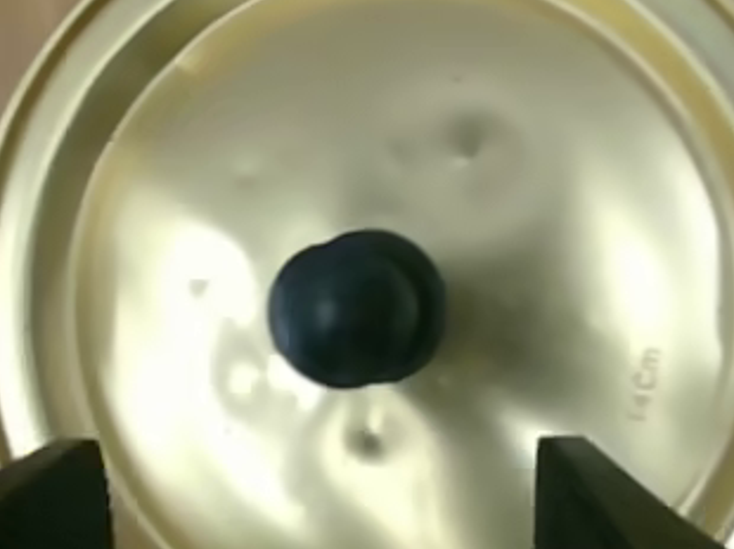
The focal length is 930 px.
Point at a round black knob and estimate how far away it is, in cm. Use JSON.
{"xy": [358, 301], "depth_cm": 14.6}
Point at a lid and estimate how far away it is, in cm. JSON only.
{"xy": [453, 69], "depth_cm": 17.2}
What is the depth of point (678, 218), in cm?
16.4
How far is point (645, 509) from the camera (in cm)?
9.1
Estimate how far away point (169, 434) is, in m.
0.182
